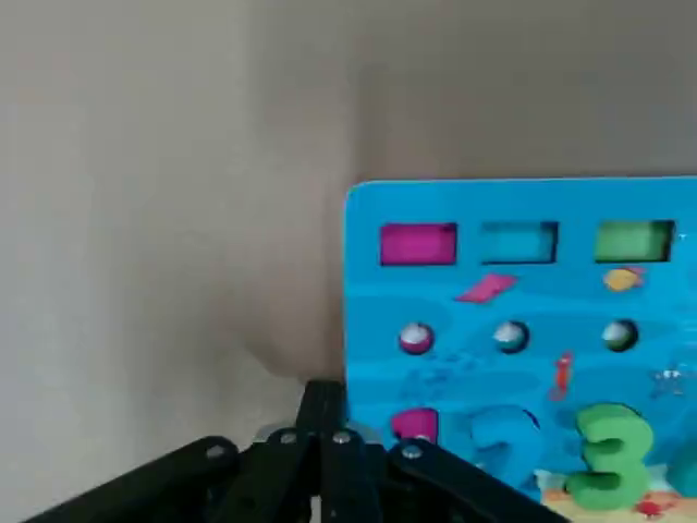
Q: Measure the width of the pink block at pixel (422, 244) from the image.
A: 0.013 m
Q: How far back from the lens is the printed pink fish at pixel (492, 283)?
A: 0.136 m
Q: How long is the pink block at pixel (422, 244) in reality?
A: 0.024 m
